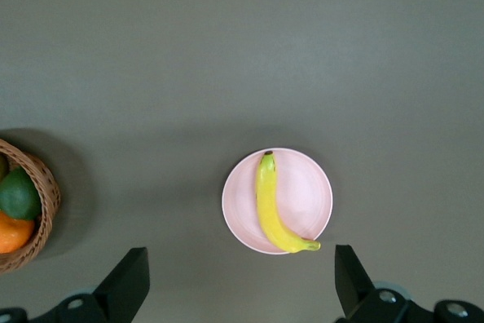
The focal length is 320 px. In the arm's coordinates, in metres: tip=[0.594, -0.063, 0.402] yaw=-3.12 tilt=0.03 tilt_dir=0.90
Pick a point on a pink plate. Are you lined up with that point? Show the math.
Pink plate: at (305, 188)
Spot straight below the gripper: (258, 139)
Error right in the image ~ 0.085 m
Error up in the image ~ -0.092 m
Image right, in the arm's axes = (cos(yaw), sin(yaw)) = (cos(-3.12), sin(-3.12)) = (-1.000, -0.022)
Image up, in the arm's axes = (-sin(yaw), cos(yaw)) = (0.022, -1.000)
Move = error right * image right + error up * image up = 0.085 * (-1.000, -0.022) + (-0.092) * (0.022, -1.000) = (-0.087, 0.090) m
New position = tip + move = (0.594, -0.063) + (-0.087, 0.090) = (0.507, 0.027) m
Distance to move = sqrt((-0.087)**2 + 0.090**2) = 0.125 m
Lined up (within 0.02 m)? 0.125 >= 0.02, so no
